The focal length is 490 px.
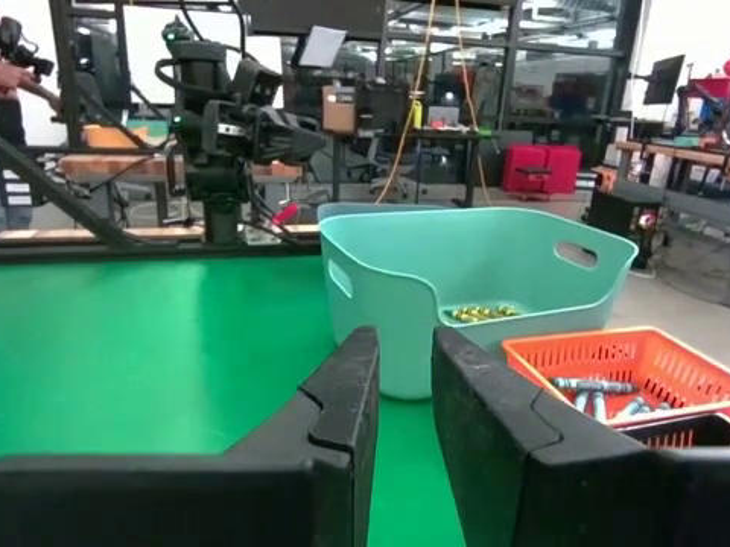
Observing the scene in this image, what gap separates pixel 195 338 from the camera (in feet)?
1.61

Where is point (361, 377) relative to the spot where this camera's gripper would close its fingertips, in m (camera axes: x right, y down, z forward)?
(-0.012, -0.001, -0.029)

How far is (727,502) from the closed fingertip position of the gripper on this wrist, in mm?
75

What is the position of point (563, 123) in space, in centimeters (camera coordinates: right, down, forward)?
(216.3, -163.2, 534.8)

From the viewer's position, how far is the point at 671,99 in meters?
3.46

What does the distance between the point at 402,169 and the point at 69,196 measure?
450.1 cm

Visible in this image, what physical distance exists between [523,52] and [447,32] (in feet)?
2.81

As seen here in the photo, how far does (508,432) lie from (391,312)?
11.79 inches

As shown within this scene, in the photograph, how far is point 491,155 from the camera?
5.32 metres

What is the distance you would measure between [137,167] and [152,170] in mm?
47

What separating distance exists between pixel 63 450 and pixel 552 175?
219.15 inches

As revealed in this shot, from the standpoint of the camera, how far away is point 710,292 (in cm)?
293.2

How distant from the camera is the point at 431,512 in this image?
0.30 m

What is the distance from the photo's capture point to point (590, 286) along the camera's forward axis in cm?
49.4

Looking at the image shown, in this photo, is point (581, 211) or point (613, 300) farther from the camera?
point (581, 211)

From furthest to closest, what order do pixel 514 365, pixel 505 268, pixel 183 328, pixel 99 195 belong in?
pixel 99 195
pixel 505 268
pixel 183 328
pixel 514 365

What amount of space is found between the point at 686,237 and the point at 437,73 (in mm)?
2737

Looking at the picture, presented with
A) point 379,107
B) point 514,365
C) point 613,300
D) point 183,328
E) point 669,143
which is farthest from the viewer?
point 379,107

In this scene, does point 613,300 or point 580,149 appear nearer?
point 613,300

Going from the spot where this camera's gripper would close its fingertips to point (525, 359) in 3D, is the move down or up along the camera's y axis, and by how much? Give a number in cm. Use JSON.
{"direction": "down", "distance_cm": 5.1}

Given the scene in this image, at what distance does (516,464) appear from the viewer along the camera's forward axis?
0.207ft

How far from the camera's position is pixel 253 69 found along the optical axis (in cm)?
57.7

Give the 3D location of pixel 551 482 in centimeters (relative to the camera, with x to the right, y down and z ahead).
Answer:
(2.1, 2.3, 5.5)

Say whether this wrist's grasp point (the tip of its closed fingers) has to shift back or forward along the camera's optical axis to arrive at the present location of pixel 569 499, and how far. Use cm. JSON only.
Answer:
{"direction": "back", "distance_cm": 5.8}

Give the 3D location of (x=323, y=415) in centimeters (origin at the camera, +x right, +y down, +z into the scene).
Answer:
(-0.6, 1.9, 6.7)

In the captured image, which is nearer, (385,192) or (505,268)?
(505,268)

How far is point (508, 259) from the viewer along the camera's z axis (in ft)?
1.90
